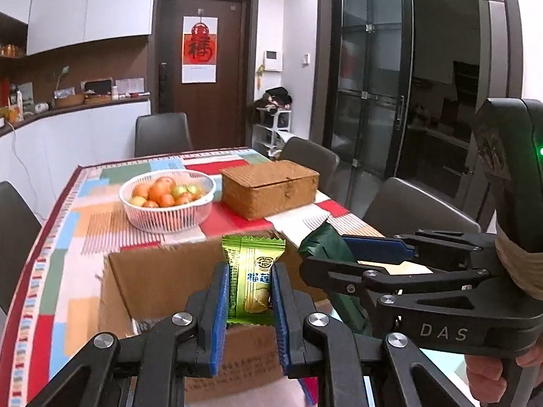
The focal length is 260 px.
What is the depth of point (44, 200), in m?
1.43
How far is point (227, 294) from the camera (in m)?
0.11
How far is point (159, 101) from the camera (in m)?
2.19
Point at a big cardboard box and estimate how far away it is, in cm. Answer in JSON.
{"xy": [145, 284], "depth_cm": 31.7}
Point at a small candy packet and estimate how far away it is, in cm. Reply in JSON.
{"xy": [251, 255], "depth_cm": 11.8}
